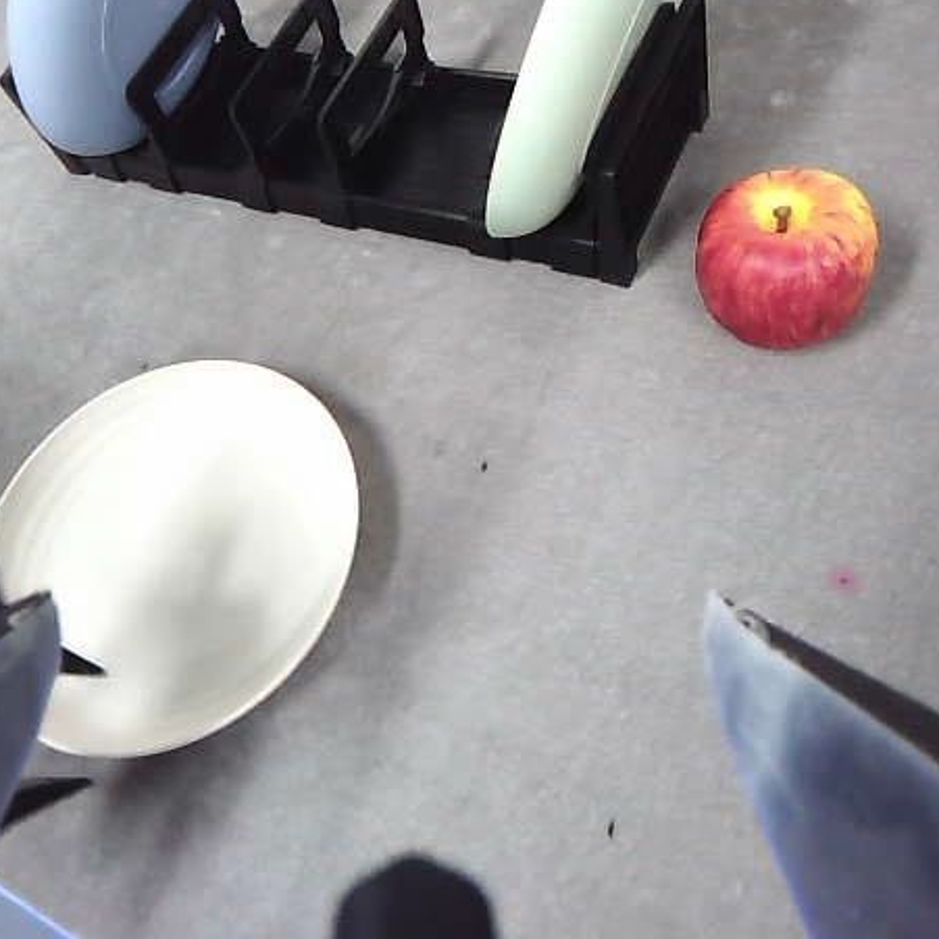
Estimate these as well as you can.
Query: If the apple were pushed to the left in the image, would it end up nearer the photo's centre?
Result: Yes.
Query: Which edge of the photo, left or right, is the apple farther from?
Result: Left.
